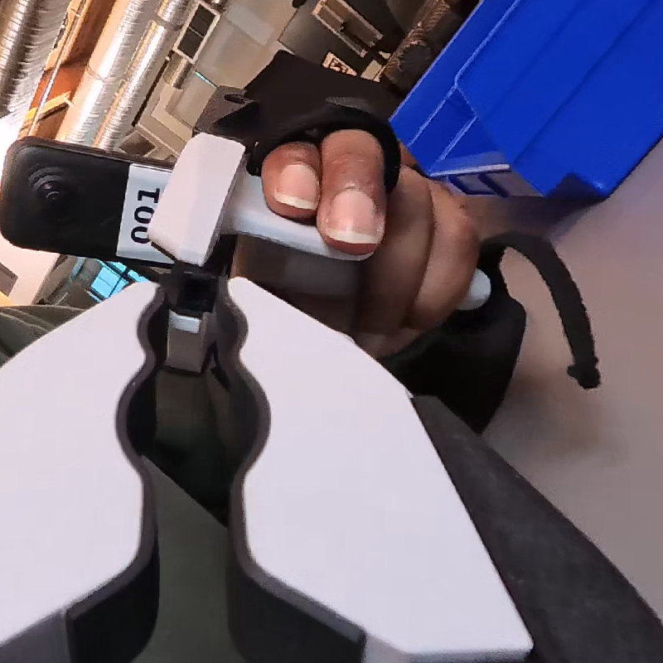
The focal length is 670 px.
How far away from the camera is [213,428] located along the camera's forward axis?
43.2cm

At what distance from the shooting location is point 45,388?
0.297 feet

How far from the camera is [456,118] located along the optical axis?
0.554 meters

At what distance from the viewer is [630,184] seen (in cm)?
37.2

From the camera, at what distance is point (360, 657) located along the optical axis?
6.6 cm

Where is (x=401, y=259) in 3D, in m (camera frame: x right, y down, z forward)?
(0.019, -0.023, 0.218)

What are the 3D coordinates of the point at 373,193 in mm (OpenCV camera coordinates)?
(8, -35, 174)

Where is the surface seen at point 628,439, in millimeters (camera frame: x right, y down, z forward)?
(91, 34, 239)

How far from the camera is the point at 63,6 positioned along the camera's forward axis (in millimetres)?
3831

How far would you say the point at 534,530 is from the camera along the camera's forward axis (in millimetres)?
82

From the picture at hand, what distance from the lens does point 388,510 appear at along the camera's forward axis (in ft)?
0.265

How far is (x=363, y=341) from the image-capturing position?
9.58 inches
